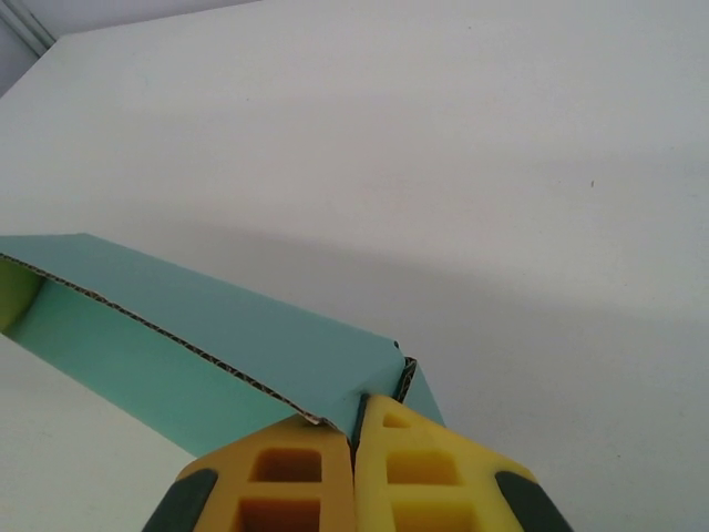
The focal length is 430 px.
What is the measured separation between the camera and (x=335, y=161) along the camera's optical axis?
0.988ft

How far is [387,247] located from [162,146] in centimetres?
24.6

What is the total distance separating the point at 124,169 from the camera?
1.230ft

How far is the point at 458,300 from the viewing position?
0.218 m

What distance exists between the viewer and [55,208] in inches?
14.65

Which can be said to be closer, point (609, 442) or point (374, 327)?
point (609, 442)

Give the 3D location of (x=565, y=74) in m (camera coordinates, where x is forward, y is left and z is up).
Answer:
(0.284, -0.138, 0.126)

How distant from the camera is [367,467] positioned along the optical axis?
0.215ft

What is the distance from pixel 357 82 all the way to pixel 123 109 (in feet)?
0.843

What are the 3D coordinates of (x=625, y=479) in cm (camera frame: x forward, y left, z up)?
(16.0, -10.0, -8.0)

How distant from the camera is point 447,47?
1.107ft

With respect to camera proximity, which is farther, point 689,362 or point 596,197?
point 596,197

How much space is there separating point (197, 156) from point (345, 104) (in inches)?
5.01

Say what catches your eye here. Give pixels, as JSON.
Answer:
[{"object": "paper box", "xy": [222, 333]}]

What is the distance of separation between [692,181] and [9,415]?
40.7cm

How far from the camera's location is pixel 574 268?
0.210 metres

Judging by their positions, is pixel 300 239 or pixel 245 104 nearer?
pixel 300 239

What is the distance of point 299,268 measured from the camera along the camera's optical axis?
0.259m
